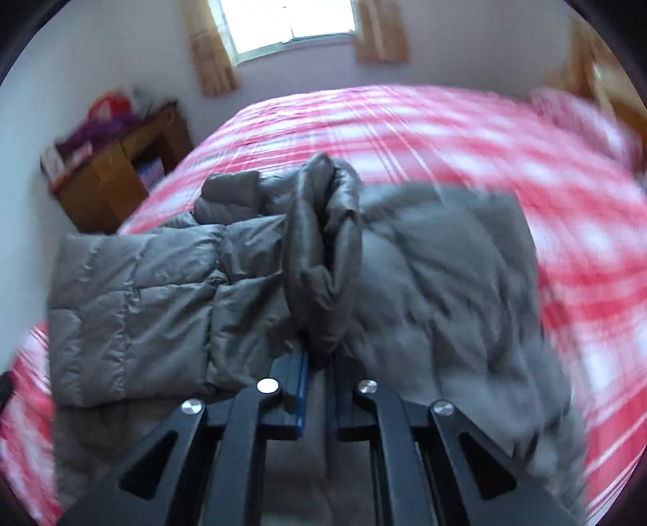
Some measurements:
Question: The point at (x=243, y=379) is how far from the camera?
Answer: roughly 12.0 centimeters

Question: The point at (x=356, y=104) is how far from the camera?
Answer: roughly 61.4 centimeters

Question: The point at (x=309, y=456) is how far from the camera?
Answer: roughly 9.5 centimeters

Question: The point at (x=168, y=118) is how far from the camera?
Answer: roughly 142.5 centimeters

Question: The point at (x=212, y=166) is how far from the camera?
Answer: roughly 45.6 centimeters

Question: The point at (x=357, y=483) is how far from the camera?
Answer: roughly 8.4 centimeters

